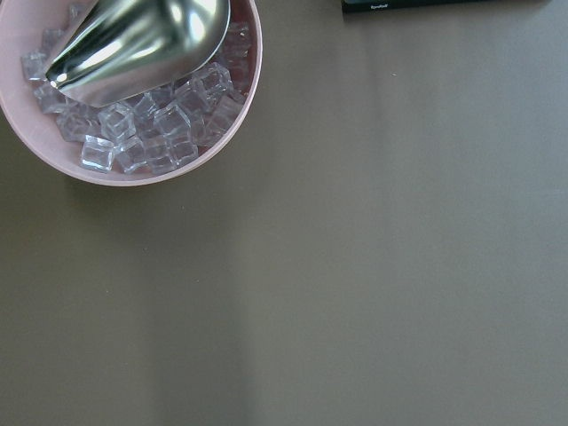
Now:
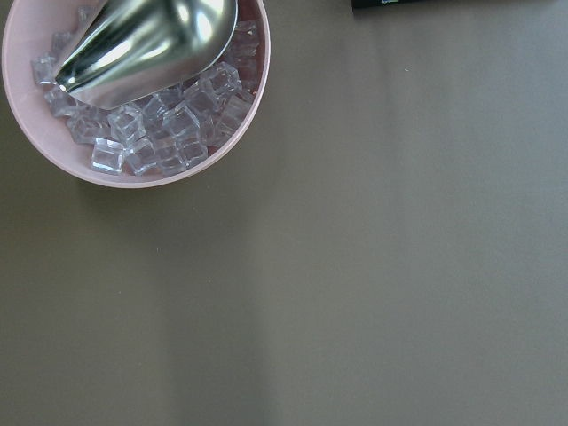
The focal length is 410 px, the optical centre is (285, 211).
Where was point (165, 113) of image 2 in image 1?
[156, 112]
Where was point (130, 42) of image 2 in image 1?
[122, 40]
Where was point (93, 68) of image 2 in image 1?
[84, 66]
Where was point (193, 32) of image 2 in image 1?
[186, 32]
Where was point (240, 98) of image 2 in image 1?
[231, 99]
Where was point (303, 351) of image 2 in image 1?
[290, 350]
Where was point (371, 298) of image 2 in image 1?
[358, 298]
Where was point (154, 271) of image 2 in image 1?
[143, 269]
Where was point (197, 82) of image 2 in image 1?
[188, 82]
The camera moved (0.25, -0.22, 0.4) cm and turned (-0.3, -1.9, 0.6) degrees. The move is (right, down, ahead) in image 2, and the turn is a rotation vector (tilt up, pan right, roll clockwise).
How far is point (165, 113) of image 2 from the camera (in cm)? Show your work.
In image 1: (156, 112)
Lens distortion: small
Without the rotation = (156, 112) rotated by (0.3, 1.9, -0.6) degrees = (170, 112)
Disparity in x = 170 - 165 = 5 px, too small to triangulate
Estimated depth ≈ 33.2 cm
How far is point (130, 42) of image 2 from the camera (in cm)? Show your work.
In image 1: (122, 40)
Lens distortion: small
Without the rotation = (122, 40) rotated by (0.3, 1.9, -0.6) degrees = (135, 41)
Disparity in x = 135 - 130 = 5 px, too small to triangulate
Estimated depth ≈ 29.0 cm
